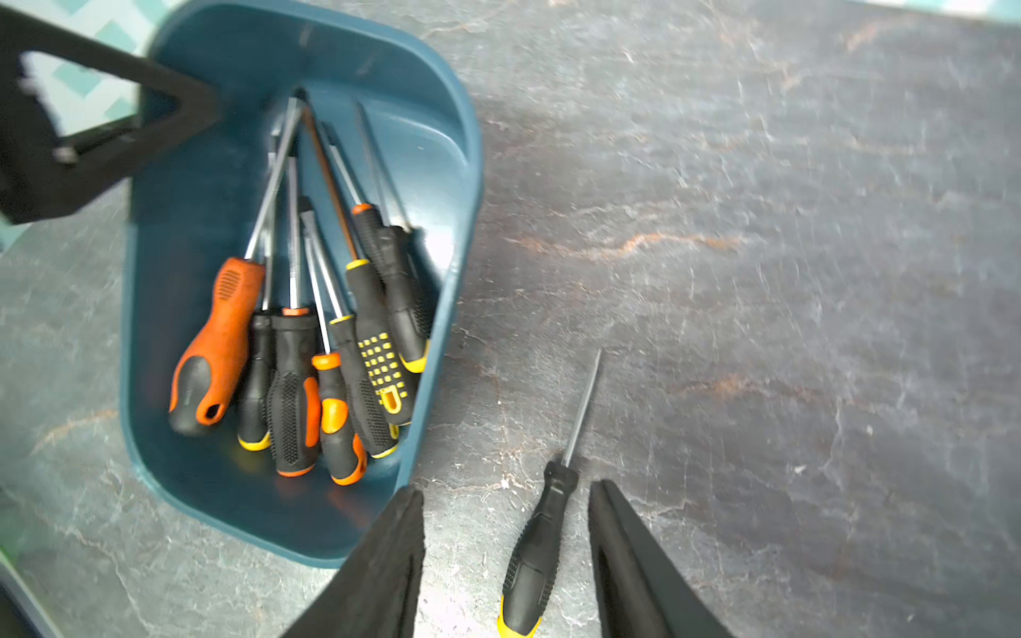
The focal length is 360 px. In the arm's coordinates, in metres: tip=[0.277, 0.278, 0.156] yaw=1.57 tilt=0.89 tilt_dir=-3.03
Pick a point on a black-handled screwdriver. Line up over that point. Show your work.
Black-handled screwdriver: pixel (377, 433)
Going straight down, the gripper lands at: (536, 495)
Error right in the image ≈ -0.088 m
Error up in the image ≈ 0.030 m
Image right, in the arm's axes = (cos(yaw), sin(yaw)) = (cos(1.57), sin(1.57)) = (0.001, 1.000)
Image up, in the arm's axes = (-sin(yaw), cos(yaw)) = (-1.000, 0.001)
Move = error right · image right + error up · image up = -0.088 · (0.001, 1.000) + 0.030 · (-1.000, 0.001) = (-0.030, -0.088) m
New position = tip + move = (0.277, 0.278) + (-0.030, -0.088) = (0.247, 0.190) m
Length of the move = √((-0.030)² + (-0.088)²) = 0.093 m
Lined up already (within 0.02 m)? 0.093 ≥ 0.02, so no
